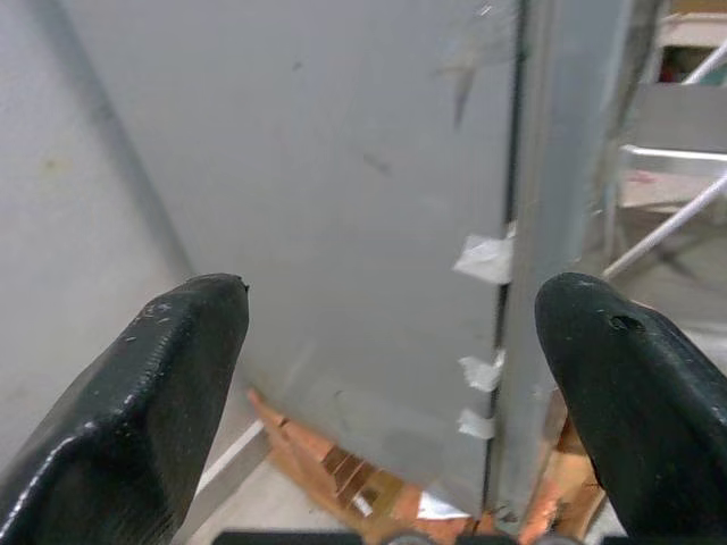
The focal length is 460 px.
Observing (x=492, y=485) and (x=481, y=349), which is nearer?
(x=481, y=349)

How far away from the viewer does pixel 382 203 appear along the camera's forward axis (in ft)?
1.065

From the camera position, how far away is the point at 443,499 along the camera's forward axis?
23.67 inches

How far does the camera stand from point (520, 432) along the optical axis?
15.99 inches

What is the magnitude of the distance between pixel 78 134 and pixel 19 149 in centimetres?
5.8

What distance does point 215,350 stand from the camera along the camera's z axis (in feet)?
0.268

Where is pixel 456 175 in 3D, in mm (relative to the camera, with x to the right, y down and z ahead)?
(53, -58, 273)

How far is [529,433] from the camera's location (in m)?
0.402

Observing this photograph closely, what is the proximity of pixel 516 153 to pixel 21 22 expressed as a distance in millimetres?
475

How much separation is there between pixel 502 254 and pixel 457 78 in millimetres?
111

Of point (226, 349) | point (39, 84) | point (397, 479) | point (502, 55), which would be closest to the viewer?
point (226, 349)

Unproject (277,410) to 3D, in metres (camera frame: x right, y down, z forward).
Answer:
(-0.149, 0.230, 0.771)

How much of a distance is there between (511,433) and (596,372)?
0.371 m

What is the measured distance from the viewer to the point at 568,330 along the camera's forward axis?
3.54 inches

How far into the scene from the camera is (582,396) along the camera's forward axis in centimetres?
8.4

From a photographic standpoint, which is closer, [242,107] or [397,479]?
[242,107]

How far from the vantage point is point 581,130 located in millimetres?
222

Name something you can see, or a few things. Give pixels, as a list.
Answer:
- grey fridge (342, 206)
